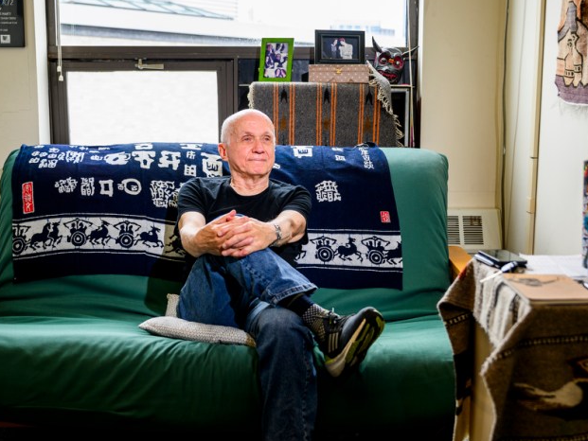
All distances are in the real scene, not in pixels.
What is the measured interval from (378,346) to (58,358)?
2.71ft

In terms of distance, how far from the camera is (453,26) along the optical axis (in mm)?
3583

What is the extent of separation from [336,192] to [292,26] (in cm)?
125

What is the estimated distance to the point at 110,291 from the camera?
2751mm

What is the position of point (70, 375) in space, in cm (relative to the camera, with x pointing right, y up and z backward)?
(-57, -39, -221)

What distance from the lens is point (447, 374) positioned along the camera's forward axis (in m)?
2.21

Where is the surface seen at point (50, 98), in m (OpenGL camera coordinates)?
(-1.05, 0.52, -3.78)

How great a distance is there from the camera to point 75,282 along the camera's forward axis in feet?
9.07

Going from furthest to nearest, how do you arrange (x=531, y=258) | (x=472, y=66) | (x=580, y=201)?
1. (x=472, y=66)
2. (x=580, y=201)
3. (x=531, y=258)

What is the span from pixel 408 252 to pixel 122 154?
0.99m

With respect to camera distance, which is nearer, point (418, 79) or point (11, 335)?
point (11, 335)

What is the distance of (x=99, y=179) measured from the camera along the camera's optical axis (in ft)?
9.32

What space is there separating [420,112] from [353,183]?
34.5 inches

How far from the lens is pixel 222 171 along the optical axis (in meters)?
2.88

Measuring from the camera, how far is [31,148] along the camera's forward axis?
296 cm

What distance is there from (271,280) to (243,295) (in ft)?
0.32

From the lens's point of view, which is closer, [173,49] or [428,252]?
[428,252]

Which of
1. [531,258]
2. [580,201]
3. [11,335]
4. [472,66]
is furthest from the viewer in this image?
[472,66]

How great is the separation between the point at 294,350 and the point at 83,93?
82.3 inches

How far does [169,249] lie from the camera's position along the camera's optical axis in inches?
110

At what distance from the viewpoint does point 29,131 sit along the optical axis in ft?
11.8

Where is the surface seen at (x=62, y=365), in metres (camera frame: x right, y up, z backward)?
(-0.59, -0.37, -2.21)

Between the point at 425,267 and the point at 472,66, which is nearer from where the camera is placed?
the point at 425,267
